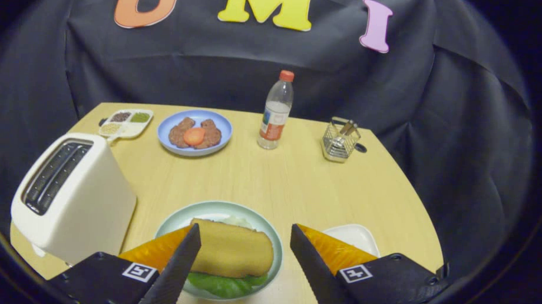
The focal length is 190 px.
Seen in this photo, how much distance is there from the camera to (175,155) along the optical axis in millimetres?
419

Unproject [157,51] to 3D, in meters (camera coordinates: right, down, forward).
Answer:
(-0.423, -0.446, 0.528)

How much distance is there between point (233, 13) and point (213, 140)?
1.796 feet

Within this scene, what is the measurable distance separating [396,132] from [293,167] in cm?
79.8

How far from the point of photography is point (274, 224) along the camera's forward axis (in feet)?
1.092

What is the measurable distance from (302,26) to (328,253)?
2.544 ft

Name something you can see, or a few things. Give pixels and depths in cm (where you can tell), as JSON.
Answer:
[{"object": "smooth wooden table", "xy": [280, 184], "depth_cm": 42.1}, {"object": "blue plate", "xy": [221, 134], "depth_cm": 50.2}, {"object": "round pale-green plate", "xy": [174, 219], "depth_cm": 26.7}, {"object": "divided condiment tray", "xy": [126, 123], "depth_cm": 43.7}, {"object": "glossy cream toaster", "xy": [71, 196]}, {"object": "wire holder", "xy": [339, 140]}]

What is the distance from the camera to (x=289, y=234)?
1.050 feet

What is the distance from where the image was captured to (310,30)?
0.572m

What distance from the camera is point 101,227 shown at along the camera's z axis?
15.4cm

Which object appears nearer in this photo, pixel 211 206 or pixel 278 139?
pixel 211 206

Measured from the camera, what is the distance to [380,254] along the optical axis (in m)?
0.292

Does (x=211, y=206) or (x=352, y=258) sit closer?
(x=352, y=258)

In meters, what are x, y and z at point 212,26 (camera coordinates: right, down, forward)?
(-0.199, -0.531, 0.519)

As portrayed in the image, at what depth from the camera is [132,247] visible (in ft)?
0.703

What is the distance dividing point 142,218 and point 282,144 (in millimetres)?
423

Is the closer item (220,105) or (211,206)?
(211,206)

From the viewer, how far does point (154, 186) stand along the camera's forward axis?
0.332m
